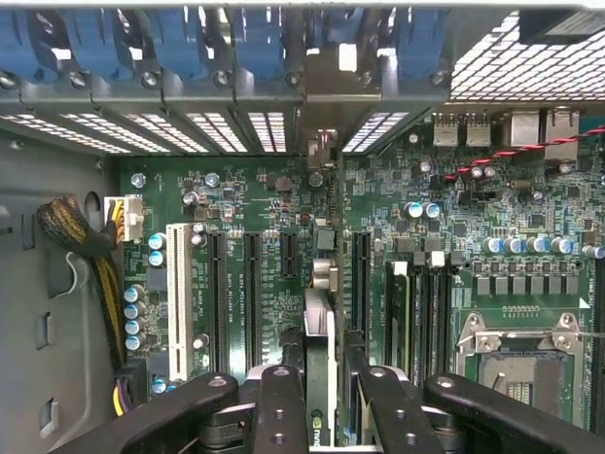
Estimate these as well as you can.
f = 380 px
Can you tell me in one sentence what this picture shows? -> A black two-fingered gripper is holding a card over a green circuit board inside an open metal computer case.
Need the camera-distance difference: the open processor socket at (519, 352) minus the spot at (80, 205). Use a full sentence. -> Relative to the spot at (80, 205), the open processor socket at (519, 352) is further back by 3.7 cm.
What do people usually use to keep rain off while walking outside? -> An umbrella
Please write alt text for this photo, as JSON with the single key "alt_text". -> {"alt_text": "Robot gripper working inside an open computer case with a green motherboard"}
If I'm looking through this camera, how far away is the green motherboard at (242, 216)? Tell me briefly. -> The green motherboard at (242, 216) sits 21.9 cm from the camera.
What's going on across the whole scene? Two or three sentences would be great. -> We are looking into an open metal computer case, where a green board is covered with slots, capacitors and chips. Black gripper fingers reach in from the bottom and pinch a narrow card near the middle. A bundle of cables plugs in on the left, and a twisted red and black wire runs across the upper right.
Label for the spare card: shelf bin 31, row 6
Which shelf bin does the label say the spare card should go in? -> Bin 31
In this picture, how far from the camera is the spot at (266, 410)? Use a full sentence. -> From where the picture was taken, the spot at (266, 410) is about 8.5 cm away.
